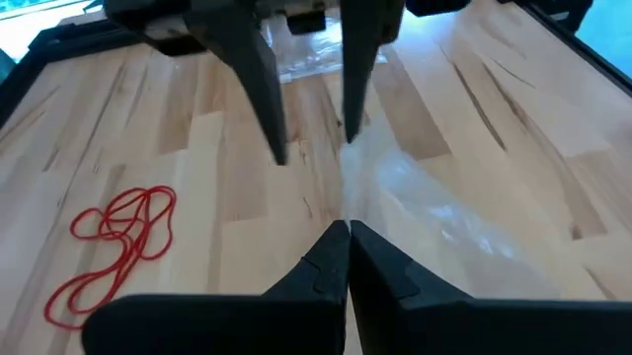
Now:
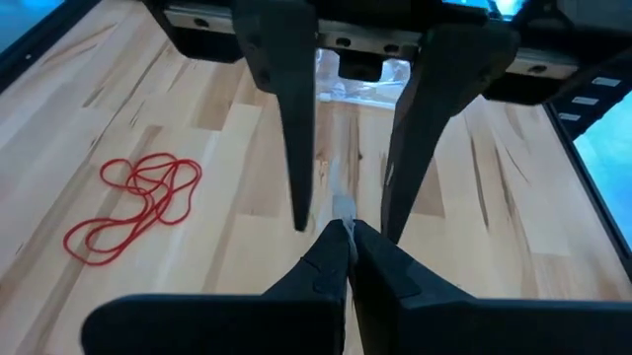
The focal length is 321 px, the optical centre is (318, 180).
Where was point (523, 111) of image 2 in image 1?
[502, 20]
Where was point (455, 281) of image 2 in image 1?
[486, 217]
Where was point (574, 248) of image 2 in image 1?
[612, 136]
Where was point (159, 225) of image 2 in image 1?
[142, 263]
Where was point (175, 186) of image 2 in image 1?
[151, 218]
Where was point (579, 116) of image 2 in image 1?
[568, 12]
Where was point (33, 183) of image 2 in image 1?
[3, 264]
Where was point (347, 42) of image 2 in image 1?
moved
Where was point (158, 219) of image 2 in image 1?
[140, 257]
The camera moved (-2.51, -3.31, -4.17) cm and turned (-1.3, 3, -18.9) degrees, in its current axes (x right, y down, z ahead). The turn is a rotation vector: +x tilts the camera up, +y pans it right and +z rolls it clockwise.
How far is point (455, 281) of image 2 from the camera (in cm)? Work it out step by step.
In image 1: (486, 217)
Lens distortion: small
With the camera's turn undone = (486, 217) rotated by (1.3, -3, 18.9) degrees = (446, 257)
Disparity in y = 257 - 281 = -24 px
Pixels from centre = 257 - 180 = 77 px
Depth = (focal length * move down - pixels from centre * move ahead) / disparity = (321 * (-3.31) - 77 * (-4.17)) / (-24) = (-1062.51 - (-321.09)) / (-24) = -741.42 / (-24) = 30.9 cm
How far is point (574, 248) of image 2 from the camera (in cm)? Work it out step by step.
In image 1: (612, 136)
Lens distortion: small
With the camera's turn undone = (612, 136) rotated by (1.3, -3, 18.9) degrees = (582, 222)
Disparity in y = 222 - 248 = -26 px
Pixels from centre = 222 - 180 = 42 px
Depth = (focal length * move down - pixels from centre * move ahead) / disparity = (321 * (-3.31) - 42 * (-4.17)) / (-26) = (-1062.51 - (-175.14)) / (-26) = -887.37 / (-26) = 34.1 cm
